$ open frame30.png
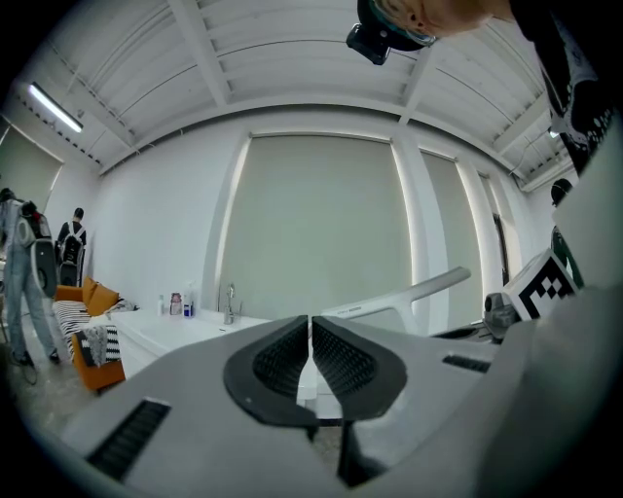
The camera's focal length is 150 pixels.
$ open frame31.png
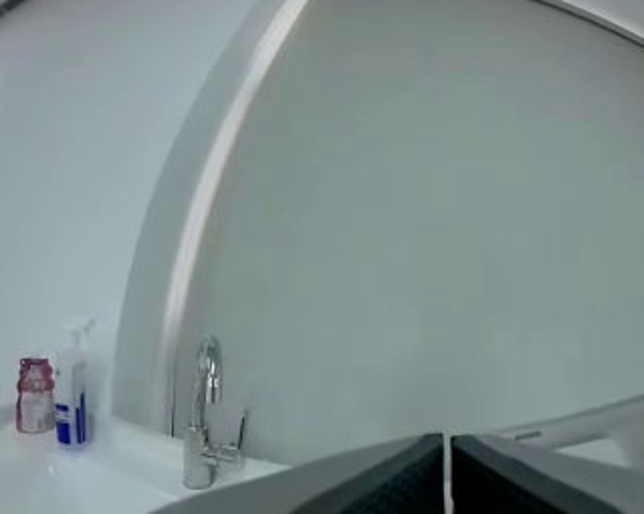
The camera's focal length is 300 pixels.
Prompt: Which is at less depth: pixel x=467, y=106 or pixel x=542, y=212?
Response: pixel x=542, y=212

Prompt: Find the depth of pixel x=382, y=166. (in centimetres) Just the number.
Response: 79.7

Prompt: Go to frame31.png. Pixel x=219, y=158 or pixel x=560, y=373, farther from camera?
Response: pixel x=219, y=158

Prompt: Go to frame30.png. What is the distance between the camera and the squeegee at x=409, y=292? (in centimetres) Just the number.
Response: 18.5

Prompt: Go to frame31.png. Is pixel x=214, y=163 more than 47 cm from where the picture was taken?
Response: Yes

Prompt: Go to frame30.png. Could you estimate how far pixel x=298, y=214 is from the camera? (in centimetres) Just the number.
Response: 117.9

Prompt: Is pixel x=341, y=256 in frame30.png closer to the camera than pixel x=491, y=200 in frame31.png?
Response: No

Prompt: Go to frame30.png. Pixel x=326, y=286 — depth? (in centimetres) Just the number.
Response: 105.2

